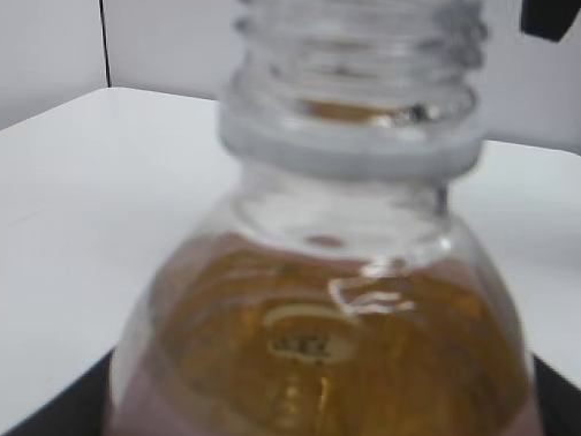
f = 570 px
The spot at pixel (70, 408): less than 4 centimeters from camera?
no

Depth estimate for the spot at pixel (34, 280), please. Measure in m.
0.349 meters

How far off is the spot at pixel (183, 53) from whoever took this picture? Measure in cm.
63.8 centimeters

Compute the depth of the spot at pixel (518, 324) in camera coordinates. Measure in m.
0.334 meters

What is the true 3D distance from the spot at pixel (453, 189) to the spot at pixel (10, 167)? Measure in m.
0.366 meters

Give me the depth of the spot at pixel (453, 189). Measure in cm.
47.2 centimeters

